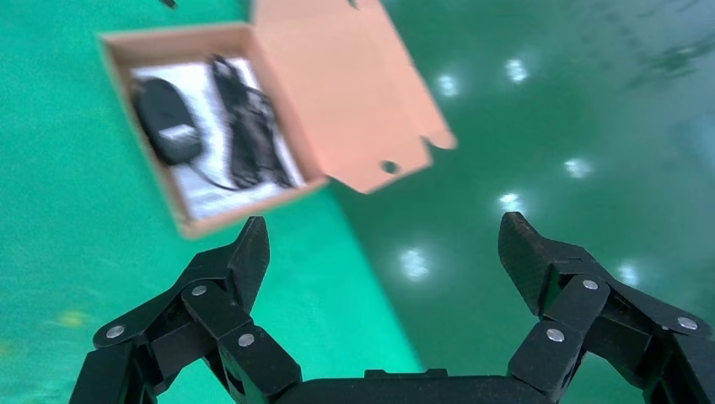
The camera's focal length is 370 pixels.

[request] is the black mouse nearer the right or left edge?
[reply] left
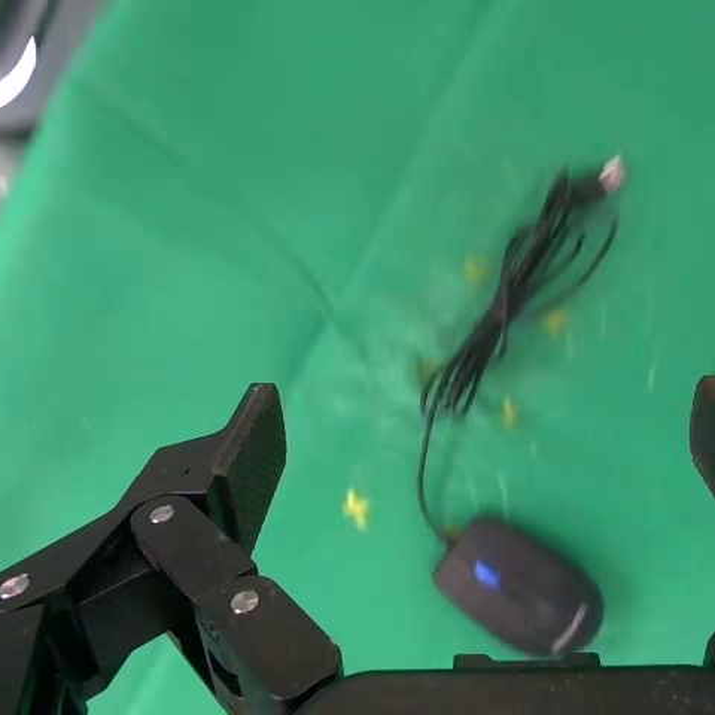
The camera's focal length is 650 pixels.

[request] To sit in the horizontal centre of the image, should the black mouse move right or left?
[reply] left
